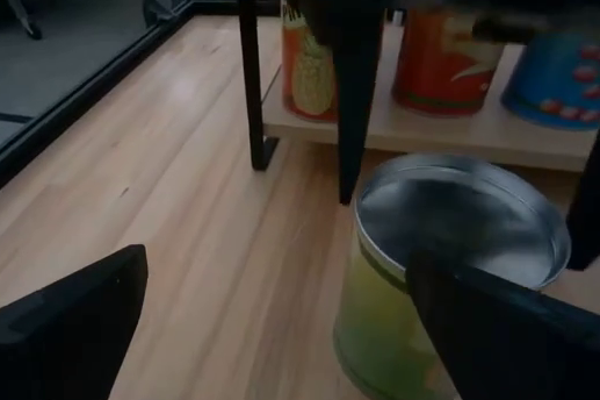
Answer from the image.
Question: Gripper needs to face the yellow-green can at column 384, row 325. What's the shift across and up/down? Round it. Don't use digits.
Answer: Four centimetres right / three centimetres down.

